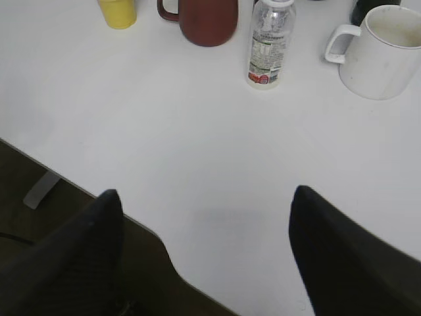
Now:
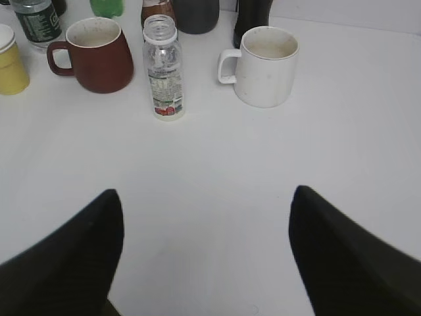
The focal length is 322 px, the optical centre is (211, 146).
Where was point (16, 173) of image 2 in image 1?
[109, 106]
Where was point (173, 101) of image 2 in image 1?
[270, 70]
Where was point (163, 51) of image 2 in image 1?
[275, 14]
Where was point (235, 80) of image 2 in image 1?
[343, 60]
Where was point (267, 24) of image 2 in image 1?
[398, 3]
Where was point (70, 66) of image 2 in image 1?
[176, 11]
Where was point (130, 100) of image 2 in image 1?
[225, 58]
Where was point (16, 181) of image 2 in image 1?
[107, 113]
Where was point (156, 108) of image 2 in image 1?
[250, 73]
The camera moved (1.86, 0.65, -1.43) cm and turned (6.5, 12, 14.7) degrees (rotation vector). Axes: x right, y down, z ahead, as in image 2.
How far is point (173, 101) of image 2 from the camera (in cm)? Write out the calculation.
Same point in image 1: (270, 70)
Lens distortion: small
Without the rotation = (270, 70) rotated by (-6.5, -12, -14.7) degrees = (186, 105)
Disparity in x = 186 - 173 = 13 px
Pixels from centre = 186 - 211 = -25 px
Depth = (focal length * move right - pixels from centre * move ahead) / disparity = (322 * 1.86 - (-25) * (-1.43)) / 13 = (598.92 - 35.75) / 13 = 563.17 / 13 = 43.3 cm
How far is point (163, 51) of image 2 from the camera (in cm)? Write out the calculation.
Same point in image 1: (275, 14)
Lens distortion: small
Without the rotation = (275, 14) rotated by (-6.5, -12, -14.7) degrees = (177, 53)
Disparity in x = 177 - 163 = 14 px
Pixels from centre = 177 - 211 = -34 px
Depth = (focal length * move right - pixels from centre * move ahead) / disparity = (322 * 1.86 - (-34) * (-1.43)) / 14 = (598.92 - 48.62) / 14 = 550.3 / 14 = 39.3 cm
